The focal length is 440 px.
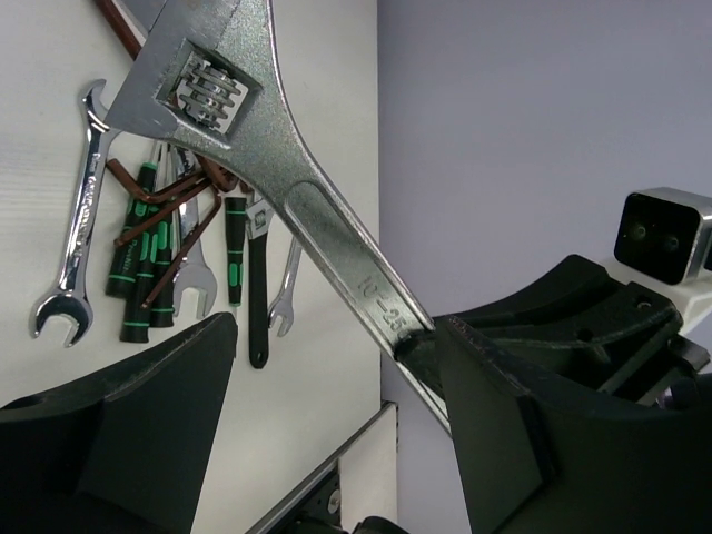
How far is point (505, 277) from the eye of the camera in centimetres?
62.3

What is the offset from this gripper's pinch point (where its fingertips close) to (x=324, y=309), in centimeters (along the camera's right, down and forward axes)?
(-2.7, 2.6, 37.8)

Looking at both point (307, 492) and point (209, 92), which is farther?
point (307, 492)

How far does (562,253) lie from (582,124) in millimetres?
167

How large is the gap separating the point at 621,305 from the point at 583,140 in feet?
1.453

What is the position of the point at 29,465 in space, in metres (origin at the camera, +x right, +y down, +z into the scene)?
(-0.042, 0.025, 0.056)

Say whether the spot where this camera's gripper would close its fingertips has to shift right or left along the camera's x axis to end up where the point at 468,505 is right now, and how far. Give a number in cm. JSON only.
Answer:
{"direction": "right", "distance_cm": 3.6}

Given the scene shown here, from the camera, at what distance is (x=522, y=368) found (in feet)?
0.312

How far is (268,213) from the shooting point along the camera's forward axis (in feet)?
1.378

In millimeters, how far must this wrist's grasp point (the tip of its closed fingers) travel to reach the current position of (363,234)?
32

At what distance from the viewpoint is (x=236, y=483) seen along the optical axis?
0.411 meters

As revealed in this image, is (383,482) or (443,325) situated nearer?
(443,325)

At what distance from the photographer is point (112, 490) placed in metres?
0.075

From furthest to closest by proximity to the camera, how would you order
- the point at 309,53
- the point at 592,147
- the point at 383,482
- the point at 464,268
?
the point at 383,482 > the point at 464,268 > the point at 592,147 > the point at 309,53

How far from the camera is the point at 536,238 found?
59.6 centimetres

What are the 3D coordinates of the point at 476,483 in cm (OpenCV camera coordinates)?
(3.1, 5.1, 10.5)

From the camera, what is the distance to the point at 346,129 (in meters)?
0.547

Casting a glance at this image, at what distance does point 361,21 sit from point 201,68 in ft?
1.730

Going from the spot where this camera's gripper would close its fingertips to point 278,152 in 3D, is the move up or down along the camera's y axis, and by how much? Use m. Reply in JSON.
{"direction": "up", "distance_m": 0.053}

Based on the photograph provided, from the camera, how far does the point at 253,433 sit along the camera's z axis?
0.427 meters

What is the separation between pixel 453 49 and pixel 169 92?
597mm

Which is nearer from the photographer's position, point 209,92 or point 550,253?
point 209,92

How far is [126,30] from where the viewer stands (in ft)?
0.920

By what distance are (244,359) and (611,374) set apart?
31.2cm

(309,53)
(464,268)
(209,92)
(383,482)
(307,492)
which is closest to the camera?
(209,92)

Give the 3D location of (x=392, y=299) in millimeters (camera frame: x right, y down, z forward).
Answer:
(15, 10, 163)

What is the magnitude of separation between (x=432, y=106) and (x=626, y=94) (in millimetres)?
246
